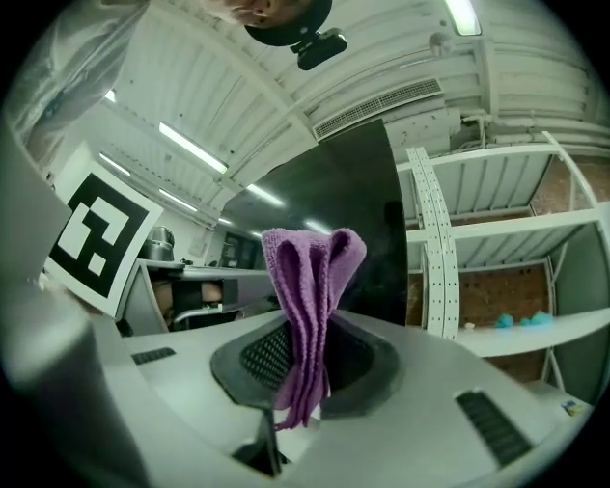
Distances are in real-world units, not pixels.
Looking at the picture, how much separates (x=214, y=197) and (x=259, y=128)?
239.1 cm

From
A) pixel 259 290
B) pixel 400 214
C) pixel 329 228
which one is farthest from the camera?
pixel 329 228

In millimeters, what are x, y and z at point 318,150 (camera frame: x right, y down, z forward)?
(51, -381, 530)

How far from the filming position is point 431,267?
0.458 meters

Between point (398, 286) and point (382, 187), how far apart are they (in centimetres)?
23.6

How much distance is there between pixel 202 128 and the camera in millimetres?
1482

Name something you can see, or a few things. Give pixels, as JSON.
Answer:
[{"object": "cloth", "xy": [310, 284]}]

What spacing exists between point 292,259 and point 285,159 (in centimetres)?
224.0

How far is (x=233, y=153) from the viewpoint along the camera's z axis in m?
1.913

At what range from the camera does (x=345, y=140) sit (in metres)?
0.454

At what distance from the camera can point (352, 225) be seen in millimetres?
345

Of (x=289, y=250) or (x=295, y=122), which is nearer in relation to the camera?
(x=289, y=250)

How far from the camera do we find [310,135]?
1.313 metres

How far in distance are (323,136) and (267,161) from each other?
1090 millimetres

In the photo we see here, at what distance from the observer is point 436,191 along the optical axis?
508mm

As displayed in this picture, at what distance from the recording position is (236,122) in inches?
55.73

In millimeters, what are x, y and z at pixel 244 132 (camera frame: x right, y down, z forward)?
(-811, -1468, 1558)
